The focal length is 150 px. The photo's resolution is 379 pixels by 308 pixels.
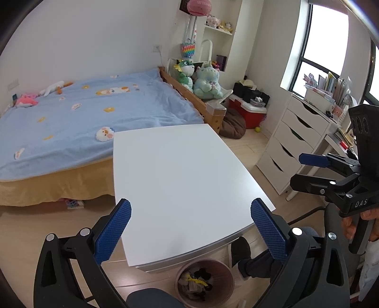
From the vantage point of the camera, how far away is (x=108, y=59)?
3.259 ft

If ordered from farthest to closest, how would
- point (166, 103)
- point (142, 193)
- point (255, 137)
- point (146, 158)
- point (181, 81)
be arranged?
point (255, 137)
point (181, 81)
point (166, 103)
point (146, 158)
point (142, 193)

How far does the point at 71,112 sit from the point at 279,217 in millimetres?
1018

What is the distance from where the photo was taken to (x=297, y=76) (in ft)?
3.923

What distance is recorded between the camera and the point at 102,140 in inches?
18.84

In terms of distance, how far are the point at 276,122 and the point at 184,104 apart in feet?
4.290

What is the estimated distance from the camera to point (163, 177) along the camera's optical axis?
329 millimetres

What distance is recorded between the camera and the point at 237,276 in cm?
49.0

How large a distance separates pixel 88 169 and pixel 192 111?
510 millimetres

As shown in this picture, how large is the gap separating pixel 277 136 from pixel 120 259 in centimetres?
124.9

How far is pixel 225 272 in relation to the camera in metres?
0.420

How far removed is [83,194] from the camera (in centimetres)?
51.4

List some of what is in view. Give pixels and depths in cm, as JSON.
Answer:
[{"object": "blue blanket", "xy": [77, 123], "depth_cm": 54.9}, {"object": "pink waste bin", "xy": [204, 281], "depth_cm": 46.3}, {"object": "white table", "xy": [179, 180], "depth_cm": 33.0}]

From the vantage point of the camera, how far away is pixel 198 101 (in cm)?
67.0

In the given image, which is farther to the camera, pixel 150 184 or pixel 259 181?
pixel 259 181

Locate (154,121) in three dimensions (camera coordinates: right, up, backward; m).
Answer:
(-0.148, 0.158, -0.563)

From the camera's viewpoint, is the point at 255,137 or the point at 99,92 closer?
the point at 99,92

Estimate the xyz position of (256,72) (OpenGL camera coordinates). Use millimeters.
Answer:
(849, 1142, -1500)
